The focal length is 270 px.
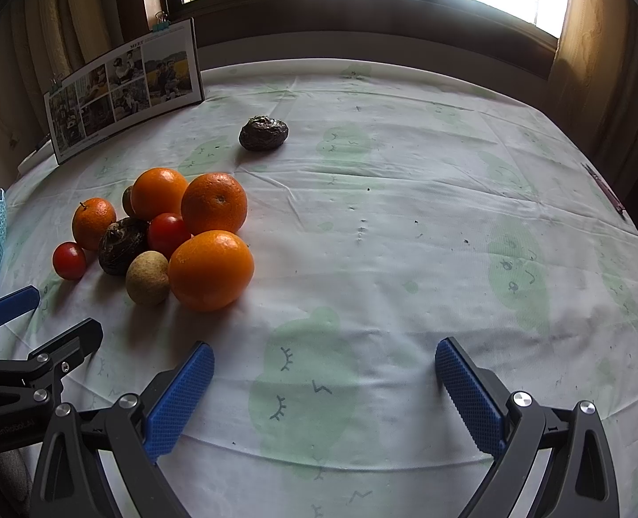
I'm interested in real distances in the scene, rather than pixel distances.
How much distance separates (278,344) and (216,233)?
0.186 feet

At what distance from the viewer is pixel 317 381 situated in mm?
104

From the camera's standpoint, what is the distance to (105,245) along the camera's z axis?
0.426ft

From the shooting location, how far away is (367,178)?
183mm

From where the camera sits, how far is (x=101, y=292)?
133mm

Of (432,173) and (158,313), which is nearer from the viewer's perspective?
(158,313)

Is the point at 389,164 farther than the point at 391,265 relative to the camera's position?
Yes

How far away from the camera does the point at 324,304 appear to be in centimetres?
12.6

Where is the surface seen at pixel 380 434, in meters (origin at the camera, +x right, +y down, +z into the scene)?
(0.024, 0.069, 0.089)

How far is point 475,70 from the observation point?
491 millimetres

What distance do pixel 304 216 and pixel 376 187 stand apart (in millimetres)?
54

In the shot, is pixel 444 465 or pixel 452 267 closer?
pixel 444 465

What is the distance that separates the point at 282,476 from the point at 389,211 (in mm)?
152

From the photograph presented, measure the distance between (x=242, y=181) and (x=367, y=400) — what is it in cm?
16.3

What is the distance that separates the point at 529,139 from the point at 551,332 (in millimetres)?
281

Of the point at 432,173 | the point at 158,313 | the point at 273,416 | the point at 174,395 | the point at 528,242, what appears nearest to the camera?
the point at 174,395

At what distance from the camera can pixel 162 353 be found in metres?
0.112

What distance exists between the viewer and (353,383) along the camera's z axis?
10.3 centimetres

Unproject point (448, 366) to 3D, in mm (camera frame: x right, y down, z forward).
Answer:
(51, 42, 93)

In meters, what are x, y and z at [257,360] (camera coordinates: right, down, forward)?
(-0.027, 0.044, 0.111)

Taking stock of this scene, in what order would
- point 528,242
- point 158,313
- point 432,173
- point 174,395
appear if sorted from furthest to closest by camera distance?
point 432,173
point 528,242
point 158,313
point 174,395

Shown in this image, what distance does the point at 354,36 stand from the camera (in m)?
0.497

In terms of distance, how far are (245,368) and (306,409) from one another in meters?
0.032
